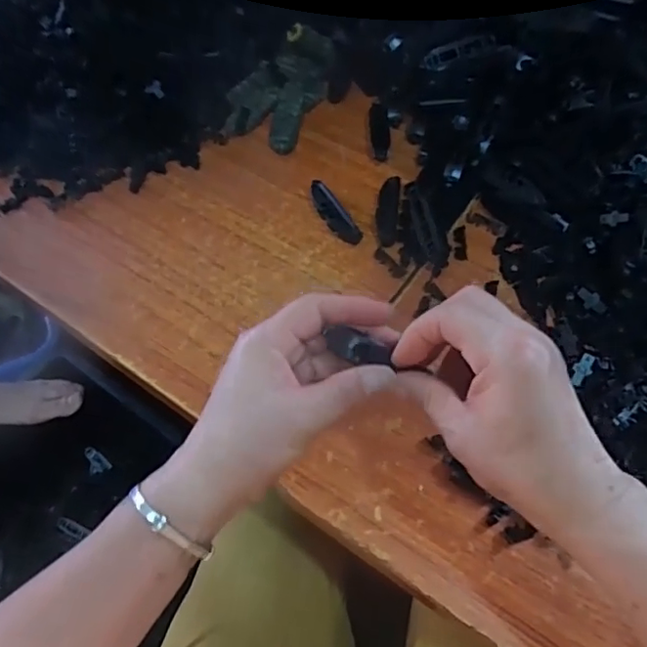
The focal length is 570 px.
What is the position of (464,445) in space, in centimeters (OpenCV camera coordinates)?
(7.0, 6.1, 28.2)

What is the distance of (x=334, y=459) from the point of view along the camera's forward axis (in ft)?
1.37

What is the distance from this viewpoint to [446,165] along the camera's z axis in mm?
531

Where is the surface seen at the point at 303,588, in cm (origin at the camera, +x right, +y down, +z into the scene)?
(-1.8, 23.9, 51.1)

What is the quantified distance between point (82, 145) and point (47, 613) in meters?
0.45

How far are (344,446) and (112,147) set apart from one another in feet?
1.27

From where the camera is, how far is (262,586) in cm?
48.8

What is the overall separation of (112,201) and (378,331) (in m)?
0.34

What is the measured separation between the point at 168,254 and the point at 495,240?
11.81 inches

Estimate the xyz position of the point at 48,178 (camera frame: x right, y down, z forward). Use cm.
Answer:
(-27.4, -14.5, 56.4)

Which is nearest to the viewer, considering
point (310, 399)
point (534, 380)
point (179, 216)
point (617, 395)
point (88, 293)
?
point (534, 380)

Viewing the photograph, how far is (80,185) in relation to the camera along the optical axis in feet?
1.85

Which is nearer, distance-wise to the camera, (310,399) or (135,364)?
(310,399)

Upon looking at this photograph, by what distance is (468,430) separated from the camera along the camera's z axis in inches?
11.03

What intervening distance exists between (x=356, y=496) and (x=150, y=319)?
0.23m

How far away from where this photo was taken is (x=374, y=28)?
2.082ft

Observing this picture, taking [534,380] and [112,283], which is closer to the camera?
[534,380]

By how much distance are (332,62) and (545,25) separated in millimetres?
227

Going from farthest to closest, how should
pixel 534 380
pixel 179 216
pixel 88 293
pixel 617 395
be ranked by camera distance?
pixel 179 216
pixel 88 293
pixel 617 395
pixel 534 380

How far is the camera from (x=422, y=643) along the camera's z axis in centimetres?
47.9

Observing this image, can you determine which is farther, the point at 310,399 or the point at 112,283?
the point at 112,283

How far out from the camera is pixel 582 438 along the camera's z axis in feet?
0.89

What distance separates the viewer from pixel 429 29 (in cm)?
61.5
